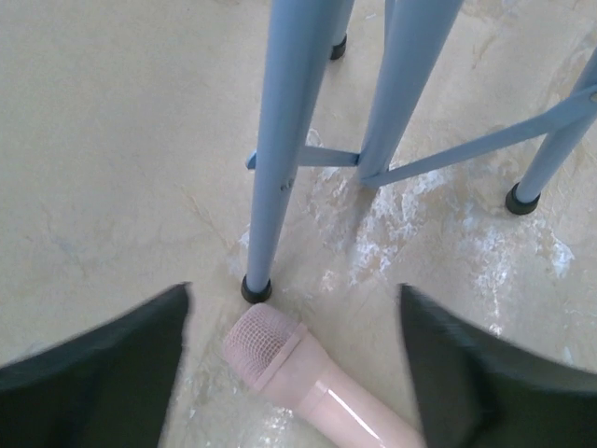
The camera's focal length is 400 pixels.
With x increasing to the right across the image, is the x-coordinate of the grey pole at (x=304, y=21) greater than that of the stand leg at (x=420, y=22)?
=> no
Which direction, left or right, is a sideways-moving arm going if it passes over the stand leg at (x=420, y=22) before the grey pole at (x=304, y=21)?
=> left
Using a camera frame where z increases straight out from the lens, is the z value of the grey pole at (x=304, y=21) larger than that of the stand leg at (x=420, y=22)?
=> no
